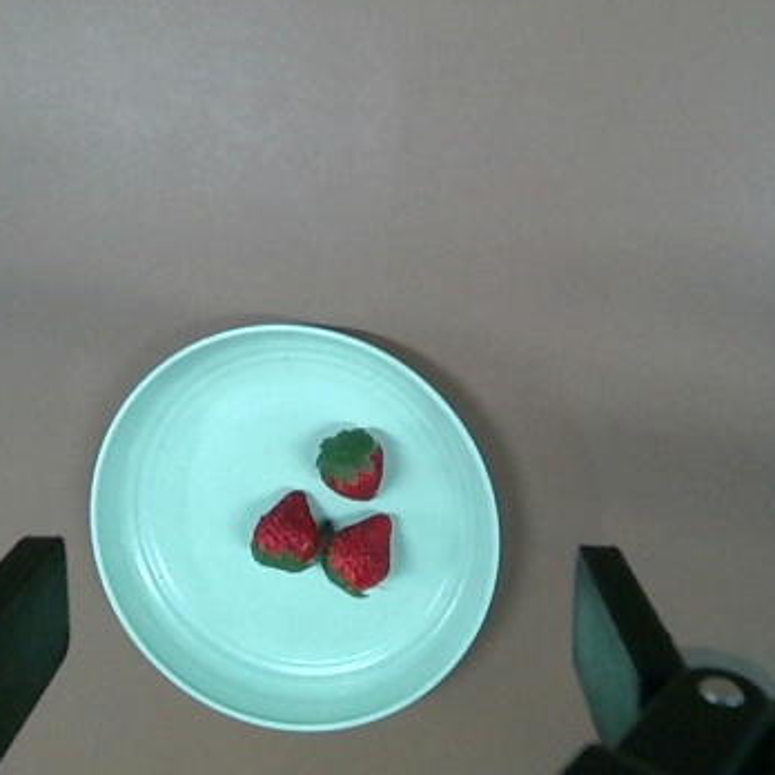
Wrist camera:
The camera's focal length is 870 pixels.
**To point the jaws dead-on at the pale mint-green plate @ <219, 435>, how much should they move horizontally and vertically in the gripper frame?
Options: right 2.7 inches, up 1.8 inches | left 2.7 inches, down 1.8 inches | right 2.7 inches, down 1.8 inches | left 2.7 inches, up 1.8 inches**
left 2.7 inches, down 1.8 inches

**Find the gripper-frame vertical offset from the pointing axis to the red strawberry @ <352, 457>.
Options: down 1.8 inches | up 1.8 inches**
down 1.8 inches

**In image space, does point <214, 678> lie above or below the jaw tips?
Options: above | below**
below

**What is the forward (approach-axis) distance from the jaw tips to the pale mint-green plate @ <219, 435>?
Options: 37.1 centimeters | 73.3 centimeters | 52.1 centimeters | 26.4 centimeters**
26.4 centimeters

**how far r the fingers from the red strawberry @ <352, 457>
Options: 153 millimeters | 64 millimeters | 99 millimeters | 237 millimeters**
237 millimeters

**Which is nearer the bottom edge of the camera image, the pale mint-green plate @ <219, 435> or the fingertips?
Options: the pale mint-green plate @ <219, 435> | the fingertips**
the fingertips

